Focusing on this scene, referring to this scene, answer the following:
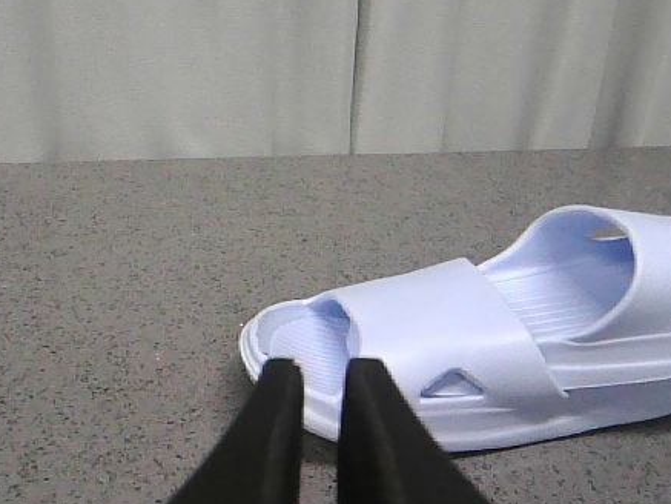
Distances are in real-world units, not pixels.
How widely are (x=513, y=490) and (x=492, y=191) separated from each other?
1.120ft

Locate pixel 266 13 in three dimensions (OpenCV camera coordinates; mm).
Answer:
(-56, -193, 599)

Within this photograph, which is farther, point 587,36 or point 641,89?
point 641,89

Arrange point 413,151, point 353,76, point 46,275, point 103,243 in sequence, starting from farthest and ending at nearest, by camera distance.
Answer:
point 413,151 → point 353,76 → point 103,243 → point 46,275

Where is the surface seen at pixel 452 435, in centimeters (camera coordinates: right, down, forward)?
(5.1, 7.9, 33.7)

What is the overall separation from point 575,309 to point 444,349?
0.315 ft

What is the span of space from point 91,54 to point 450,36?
1.001ft

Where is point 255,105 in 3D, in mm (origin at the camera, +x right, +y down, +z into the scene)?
(-68, -124, 634)

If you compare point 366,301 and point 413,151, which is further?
point 413,151

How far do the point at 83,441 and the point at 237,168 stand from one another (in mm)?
324

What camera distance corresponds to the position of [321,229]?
0.537m

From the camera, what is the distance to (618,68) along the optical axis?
2.478 feet

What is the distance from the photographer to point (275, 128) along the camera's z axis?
65.0cm

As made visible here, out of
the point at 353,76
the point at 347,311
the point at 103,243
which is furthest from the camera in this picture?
the point at 353,76

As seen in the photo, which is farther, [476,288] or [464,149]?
[464,149]

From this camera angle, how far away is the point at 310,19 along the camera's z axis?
2.006 ft

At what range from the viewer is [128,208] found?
0.532 m

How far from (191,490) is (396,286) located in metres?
0.295

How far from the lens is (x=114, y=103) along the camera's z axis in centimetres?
59.7

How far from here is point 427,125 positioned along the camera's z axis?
694 millimetres

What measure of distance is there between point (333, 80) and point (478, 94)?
153mm

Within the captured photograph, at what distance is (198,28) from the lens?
1.933 feet

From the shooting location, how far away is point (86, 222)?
0.507 meters
